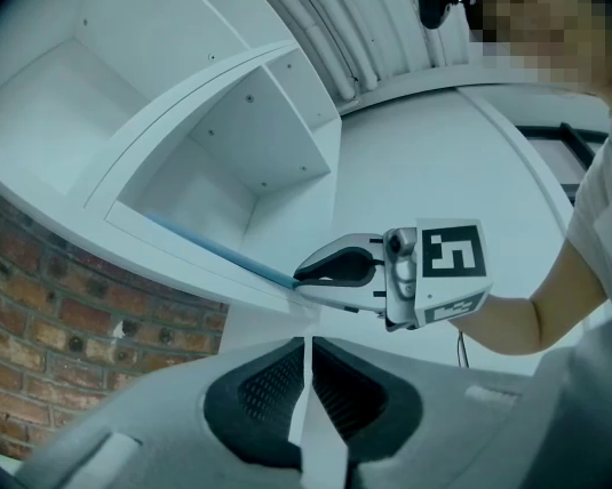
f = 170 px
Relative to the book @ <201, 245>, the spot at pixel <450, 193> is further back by 0.407 meters.
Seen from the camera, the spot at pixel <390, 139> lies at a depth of 0.846 meters.
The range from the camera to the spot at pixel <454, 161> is 0.578 meters.
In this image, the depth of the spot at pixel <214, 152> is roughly 0.377 meters.
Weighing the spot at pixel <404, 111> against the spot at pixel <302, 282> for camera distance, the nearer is the spot at pixel <302, 282>.
